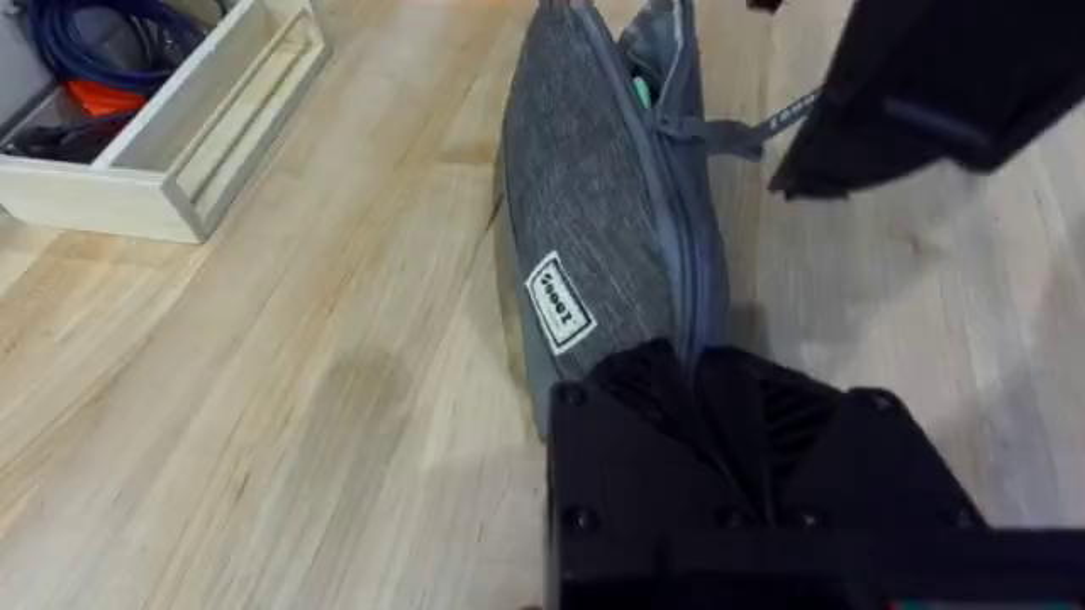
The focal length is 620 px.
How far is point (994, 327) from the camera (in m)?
0.273
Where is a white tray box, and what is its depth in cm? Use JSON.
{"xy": [172, 136], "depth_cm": 33.4}
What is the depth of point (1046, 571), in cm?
8.6
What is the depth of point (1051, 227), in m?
0.305
